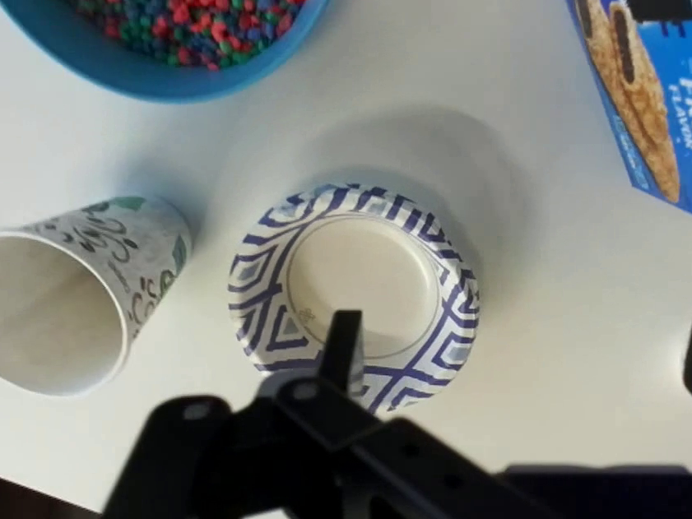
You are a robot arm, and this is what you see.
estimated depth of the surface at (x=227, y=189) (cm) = 38.4
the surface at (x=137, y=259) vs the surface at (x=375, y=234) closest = surface at (x=137, y=259)
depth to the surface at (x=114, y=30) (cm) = 32.8
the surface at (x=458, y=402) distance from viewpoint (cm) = 41.8
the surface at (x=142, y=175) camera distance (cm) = 39.0
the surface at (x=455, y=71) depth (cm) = 33.7
